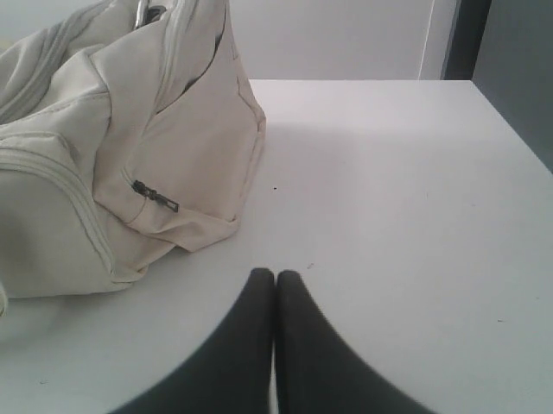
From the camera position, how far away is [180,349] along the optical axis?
0.946 ft

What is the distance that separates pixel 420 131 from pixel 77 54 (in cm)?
40.6

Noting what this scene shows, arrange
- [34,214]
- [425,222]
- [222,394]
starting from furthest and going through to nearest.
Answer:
[425,222], [34,214], [222,394]

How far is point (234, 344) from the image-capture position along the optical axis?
77 mm

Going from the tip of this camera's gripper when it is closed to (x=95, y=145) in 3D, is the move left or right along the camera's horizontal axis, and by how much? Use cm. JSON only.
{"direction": "left", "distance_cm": 10.9}

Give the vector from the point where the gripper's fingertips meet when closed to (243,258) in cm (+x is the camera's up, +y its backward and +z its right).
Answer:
(-2.9, -24.2, -2.6)

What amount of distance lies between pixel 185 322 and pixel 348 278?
0.128 m

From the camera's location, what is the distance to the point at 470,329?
0.289m

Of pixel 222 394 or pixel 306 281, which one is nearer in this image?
pixel 222 394

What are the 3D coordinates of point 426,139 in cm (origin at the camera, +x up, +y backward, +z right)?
(5.8, -51.9, 18.4)

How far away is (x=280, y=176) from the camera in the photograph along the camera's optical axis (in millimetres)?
470

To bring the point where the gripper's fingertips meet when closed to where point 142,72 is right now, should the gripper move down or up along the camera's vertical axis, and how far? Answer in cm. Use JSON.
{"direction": "up", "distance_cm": 10.6}

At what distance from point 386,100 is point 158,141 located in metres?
0.412

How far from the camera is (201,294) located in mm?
330

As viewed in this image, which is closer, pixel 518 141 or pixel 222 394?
pixel 222 394

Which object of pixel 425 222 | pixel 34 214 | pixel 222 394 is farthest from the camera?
pixel 425 222

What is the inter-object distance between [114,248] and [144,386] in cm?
9.2

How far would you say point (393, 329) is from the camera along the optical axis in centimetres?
29.2

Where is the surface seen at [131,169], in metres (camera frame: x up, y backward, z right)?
(0.012, -0.296, -0.099)

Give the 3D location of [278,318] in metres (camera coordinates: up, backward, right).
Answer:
(-0.027, -0.088, 0.001)

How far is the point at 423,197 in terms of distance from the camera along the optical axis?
1.379 feet

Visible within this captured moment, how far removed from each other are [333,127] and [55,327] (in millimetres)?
391

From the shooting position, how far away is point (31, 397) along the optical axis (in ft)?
0.874

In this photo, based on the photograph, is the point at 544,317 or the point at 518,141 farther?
the point at 518,141

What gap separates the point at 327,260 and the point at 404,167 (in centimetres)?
17.3

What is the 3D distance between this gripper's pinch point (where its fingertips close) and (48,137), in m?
0.183

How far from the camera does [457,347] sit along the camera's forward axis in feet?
0.913
